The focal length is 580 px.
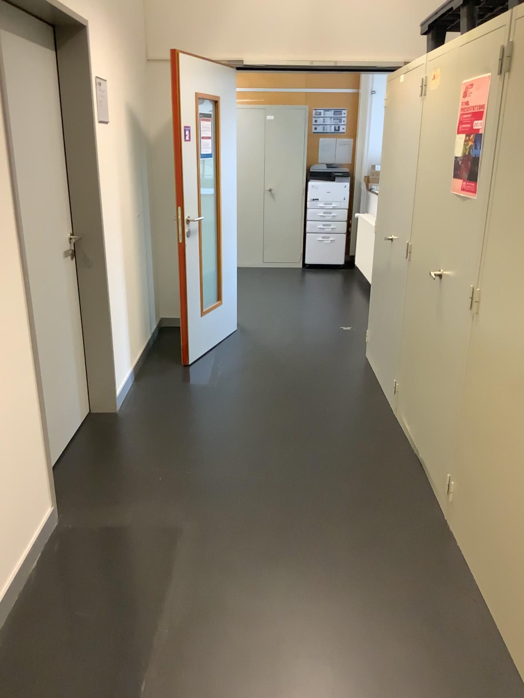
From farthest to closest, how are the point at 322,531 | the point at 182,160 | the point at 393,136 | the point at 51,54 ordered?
the point at 182,160 → the point at 393,136 → the point at 51,54 → the point at 322,531

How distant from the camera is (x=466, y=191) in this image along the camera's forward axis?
2.21m

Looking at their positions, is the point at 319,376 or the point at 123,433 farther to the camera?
the point at 319,376

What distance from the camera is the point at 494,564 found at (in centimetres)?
193

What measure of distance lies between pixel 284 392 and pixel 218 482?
1.06 m

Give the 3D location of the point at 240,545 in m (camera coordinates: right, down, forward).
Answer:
(-0.08, 0.79, 2.26)

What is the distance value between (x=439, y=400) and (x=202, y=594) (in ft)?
4.19

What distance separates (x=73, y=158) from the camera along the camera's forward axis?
288 centimetres

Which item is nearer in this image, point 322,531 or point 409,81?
point 322,531

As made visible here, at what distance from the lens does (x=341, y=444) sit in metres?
3.01

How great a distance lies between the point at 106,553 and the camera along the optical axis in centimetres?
220

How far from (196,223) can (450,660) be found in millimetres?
3018

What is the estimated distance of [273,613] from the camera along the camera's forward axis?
1927mm

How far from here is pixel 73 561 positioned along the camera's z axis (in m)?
2.15

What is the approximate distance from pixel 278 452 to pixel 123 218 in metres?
1.80

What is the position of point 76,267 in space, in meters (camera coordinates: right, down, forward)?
(-0.95, -0.38, 3.00)

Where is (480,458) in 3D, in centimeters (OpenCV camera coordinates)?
(77, 41, 203)

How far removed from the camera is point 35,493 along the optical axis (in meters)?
2.13

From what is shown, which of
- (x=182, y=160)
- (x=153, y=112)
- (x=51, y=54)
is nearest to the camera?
(x=51, y=54)

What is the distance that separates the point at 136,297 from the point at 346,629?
2879mm

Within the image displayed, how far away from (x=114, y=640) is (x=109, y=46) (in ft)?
9.72

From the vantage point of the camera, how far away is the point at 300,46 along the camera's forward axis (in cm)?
428

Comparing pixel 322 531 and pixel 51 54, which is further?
pixel 51 54
